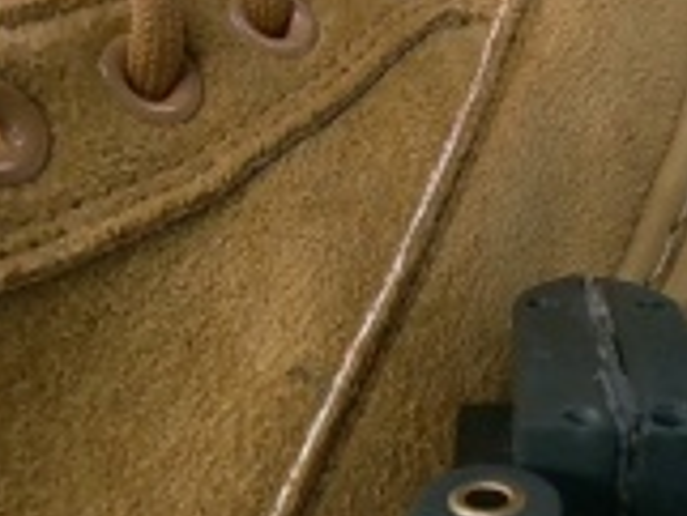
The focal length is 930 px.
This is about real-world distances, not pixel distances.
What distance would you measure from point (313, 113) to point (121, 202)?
0.075 feet

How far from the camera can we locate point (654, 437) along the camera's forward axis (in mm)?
72

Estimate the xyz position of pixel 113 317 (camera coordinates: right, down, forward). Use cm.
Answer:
(-2.0, 0.6, 8.9)

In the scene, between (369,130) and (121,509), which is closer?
(121,509)

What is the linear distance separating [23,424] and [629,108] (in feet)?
0.27

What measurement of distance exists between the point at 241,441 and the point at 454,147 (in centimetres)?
4.2

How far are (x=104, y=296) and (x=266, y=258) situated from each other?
0.01 meters

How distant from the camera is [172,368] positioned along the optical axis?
89 millimetres

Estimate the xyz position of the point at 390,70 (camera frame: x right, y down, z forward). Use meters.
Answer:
(0.006, -0.022, 0.112)

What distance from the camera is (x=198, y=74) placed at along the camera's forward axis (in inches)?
3.91

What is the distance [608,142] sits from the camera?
0.12 metres

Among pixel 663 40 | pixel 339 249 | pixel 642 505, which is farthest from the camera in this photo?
pixel 663 40

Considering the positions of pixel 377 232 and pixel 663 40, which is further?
pixel 663 40

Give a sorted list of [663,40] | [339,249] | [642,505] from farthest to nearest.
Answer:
[663,40] → [339,249] → [642,505]

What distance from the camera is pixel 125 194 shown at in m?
0.09

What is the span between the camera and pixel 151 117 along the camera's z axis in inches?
3.77

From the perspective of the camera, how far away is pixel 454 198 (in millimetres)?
103

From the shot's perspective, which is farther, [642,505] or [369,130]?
[369,130]

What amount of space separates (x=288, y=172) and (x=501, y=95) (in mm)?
31

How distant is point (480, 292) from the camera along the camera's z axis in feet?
0.33

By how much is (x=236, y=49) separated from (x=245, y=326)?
0.100 feet

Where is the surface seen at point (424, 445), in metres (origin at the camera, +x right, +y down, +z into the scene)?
(0.008, 0.019, 0.092)

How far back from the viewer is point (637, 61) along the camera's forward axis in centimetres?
12.5
